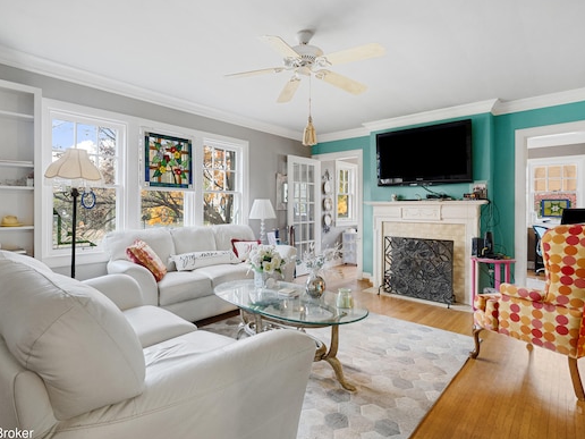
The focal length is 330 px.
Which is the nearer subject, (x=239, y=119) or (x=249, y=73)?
(x=249, y=73)

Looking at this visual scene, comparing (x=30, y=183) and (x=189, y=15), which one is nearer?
(x=189, y=15)

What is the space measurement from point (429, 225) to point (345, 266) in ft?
9.01

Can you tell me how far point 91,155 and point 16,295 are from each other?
303 centimetres

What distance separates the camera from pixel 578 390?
2229 millimetres

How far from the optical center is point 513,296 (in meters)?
2.46

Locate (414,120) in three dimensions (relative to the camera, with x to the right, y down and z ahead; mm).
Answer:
(1705, -1403, 4796)

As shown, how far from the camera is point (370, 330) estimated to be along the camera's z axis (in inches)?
130

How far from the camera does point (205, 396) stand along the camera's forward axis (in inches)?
39.8

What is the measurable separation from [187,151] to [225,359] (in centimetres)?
361

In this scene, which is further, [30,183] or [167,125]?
[167,125]

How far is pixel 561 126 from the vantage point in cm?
405

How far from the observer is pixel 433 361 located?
2714 millimetres

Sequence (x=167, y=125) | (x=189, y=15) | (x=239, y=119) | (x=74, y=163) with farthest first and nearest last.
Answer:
(x=239, y=119)
(x=167, y=125)
(x=74, y=163)
(x=189, y=15)

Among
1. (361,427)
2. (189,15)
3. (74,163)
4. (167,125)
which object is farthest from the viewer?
(167,125)

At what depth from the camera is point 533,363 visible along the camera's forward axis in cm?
274

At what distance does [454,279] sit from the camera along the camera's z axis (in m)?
4.42

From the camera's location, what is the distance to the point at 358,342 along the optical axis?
302 cm

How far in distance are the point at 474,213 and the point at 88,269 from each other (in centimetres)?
449

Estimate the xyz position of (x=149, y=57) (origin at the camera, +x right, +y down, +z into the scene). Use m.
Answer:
(-1.29, -1.45, 2.85)

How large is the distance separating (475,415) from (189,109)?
13.6 feet

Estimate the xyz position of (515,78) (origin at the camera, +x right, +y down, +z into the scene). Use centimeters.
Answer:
(225, -144, 351)

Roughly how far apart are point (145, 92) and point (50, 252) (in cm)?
199
